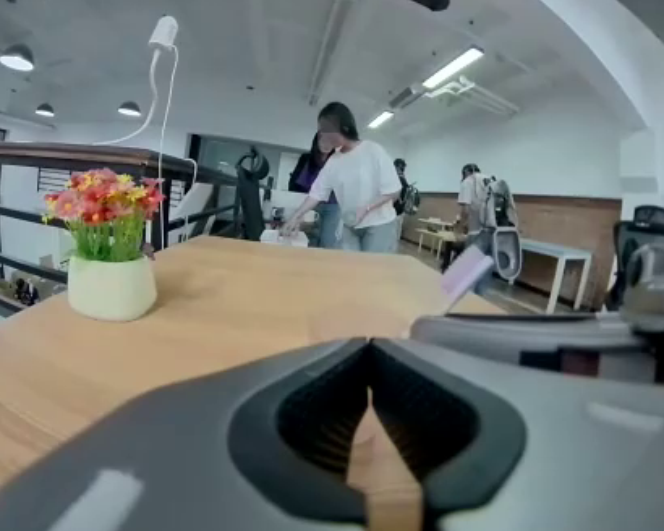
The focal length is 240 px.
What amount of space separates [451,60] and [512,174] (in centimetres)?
197.4

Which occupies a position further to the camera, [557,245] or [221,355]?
[557,245]

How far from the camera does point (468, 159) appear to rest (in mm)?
3799

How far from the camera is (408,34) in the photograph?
7.557 ft

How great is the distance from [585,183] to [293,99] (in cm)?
566.8

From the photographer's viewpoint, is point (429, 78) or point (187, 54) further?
point (187, 54)

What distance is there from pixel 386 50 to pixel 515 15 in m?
2.028

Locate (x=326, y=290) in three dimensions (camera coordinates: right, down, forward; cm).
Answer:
(-1.2, 5.4, 53.2)

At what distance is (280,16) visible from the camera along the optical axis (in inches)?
93.05

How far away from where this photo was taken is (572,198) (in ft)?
7.004

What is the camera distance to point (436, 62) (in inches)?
108.24

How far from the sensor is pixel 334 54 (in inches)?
115.88

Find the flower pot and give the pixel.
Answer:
(110, 287)

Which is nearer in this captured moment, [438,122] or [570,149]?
[570,149]

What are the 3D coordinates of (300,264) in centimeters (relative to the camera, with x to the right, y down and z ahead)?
(-9.0, -0.1, 70.1)

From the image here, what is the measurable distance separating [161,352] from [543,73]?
4407 millimetres

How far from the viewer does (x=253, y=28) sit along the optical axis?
2.576m

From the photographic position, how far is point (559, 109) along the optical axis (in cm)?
202.6
